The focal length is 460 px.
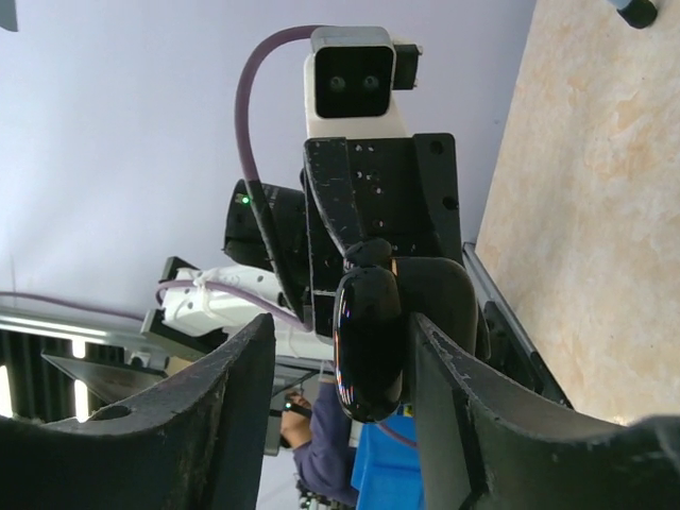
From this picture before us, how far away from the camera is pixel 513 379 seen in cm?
50.2

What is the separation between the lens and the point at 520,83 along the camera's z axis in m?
0.652

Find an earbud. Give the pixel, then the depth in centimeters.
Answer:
(368, 340), 14.0 centimeters

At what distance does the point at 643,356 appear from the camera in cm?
31.0

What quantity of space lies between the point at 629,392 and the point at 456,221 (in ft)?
0.722

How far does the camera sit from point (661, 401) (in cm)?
28.7

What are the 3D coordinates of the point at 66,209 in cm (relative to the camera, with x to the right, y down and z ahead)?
(-49.5, -8.2, 84.2)

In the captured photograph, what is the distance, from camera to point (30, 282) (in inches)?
35.50

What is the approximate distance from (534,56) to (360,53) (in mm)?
488

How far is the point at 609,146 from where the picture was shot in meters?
0.392

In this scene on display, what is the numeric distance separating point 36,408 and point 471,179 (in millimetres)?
3318

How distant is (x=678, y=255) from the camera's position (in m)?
0.290

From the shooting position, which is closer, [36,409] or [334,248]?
[334,248]

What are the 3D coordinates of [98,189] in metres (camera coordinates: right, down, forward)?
(-0.427, -0.116, 0.823)

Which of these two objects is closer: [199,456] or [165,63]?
[199,456]

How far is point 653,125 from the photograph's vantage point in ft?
1.097

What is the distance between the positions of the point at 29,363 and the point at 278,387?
2692 millimetres

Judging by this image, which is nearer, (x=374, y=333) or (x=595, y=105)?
(x=374, y=333)
